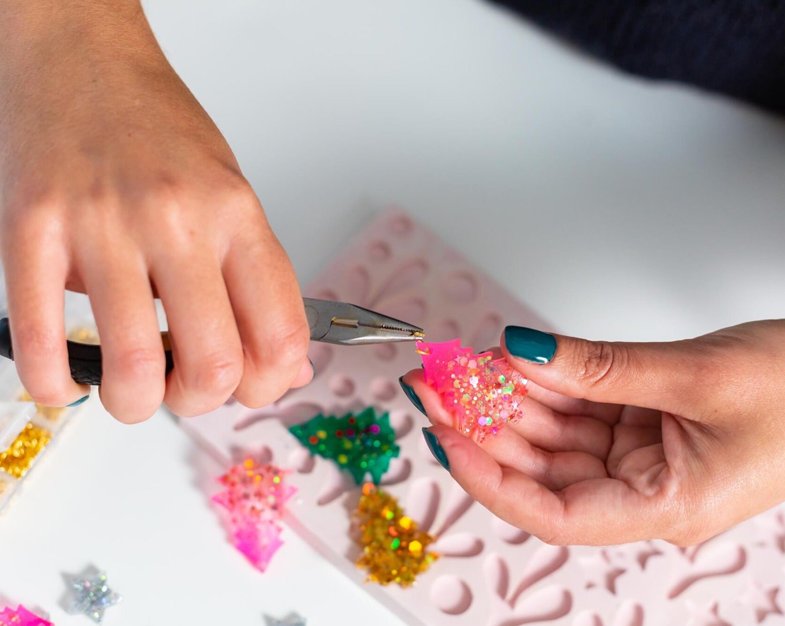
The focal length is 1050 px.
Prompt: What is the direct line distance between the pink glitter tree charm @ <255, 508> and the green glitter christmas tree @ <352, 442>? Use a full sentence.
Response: Between the pink glitter tree charm @ <255, 508> and the green glitter christmas tree @ <352, 442>, the distance is 40 millimetres.

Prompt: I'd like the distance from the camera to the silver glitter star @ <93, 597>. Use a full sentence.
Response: The camera sees the silver glitter star @ <93, 597> at a depth of 340 millimetres.

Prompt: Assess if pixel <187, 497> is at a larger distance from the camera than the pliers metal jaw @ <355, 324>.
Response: yes

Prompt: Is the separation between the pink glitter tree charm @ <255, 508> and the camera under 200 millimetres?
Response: no

